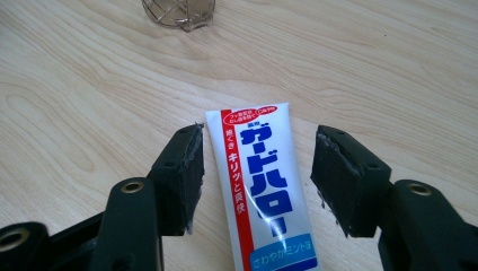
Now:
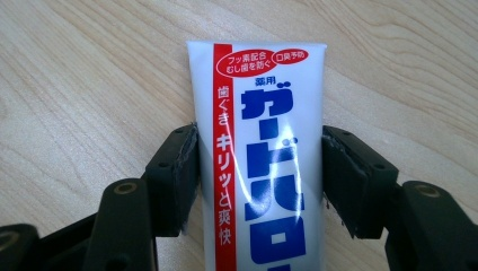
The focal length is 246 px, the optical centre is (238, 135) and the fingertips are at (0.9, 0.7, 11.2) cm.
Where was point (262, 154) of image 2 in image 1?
[257, 161]
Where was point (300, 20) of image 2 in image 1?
[271, 94]
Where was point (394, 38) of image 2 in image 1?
[332, 96]
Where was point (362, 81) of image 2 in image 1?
[318, 122]
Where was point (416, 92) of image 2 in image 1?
[356, 123]
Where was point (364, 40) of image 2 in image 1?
[313, 99]
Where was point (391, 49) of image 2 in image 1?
[332, 101]
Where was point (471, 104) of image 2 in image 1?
[395, 126]
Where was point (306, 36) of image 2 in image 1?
[276, 101]
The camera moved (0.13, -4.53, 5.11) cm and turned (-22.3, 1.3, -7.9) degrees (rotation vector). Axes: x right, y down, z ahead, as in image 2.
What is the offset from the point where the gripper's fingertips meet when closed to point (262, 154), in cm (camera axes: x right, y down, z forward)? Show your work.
Match in image 1: (257, 161)
Lens distortion: small
Without the rotation = (257, 161) rotated by (22.3, -1.3, 7.9) degrees = (255, 66)
Parallax in y = 66 - 154 = -88 px
Pixels from centre = 66 - 135 = -69 px
Depth = (focal length * move down - pixels from centre * move ahead) / parallax = (246 * (-4.53) - (-69) * 5.11) / (-88) = (-1114.38 - (-352.59)) / (-88) = -761.79 / (-88) = 8.7 cm
Right of the camera = (x - centre x) * depth / focal length = (262 - 238) * 8.7 / 246 = 0.8 cm
Down from the camera = (y - centre y) * depth / focal length = (154 - 135) * 8.7 / 246 = 0.7 cm
Offset = (right, down, depth) - fingertips = (0.8, 0.7, 8.7) - (0.9, 0.7, 11.2) = (-0.1, 0.0, -2.5) cm
Between the fingers? maybe
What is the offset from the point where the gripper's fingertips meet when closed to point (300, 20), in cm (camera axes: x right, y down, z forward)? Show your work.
Match in image 1: (271, 94)
Lens distortion: small
Without the rotation = (271, 94) rotated by (22.3, -1.3, 7.9) degrees = (283, -11)
Parallax in y = -11 - 20 = -31 px
Pixels from centre = -11 - 135 = -146 px
Depth = (focal length * move down - pixels from centre * move ahead) / parallax = (246 * (-4.53) - (-146) * 5.11) / (-31) = (-1114.38 - (-746.06)) / (-31) = -368.32 / (-31) = 11.9 cm
Right of the camera = (x - centre x) * depth / focal length = (300 - 238) * 11.9 / 246 = 3.0 cm
Down from the camera = (y - centre y) * depth / focal length = (20 - 135) * 11.9 / 246 = -5.6 cm
Offset = (right, down, depth) - fingertips = (3.0, -5.6, 11.9) - (0.9, 0.7, 11.2) = (2.1, -6.3, 0.7) cm
Between the fingers? no
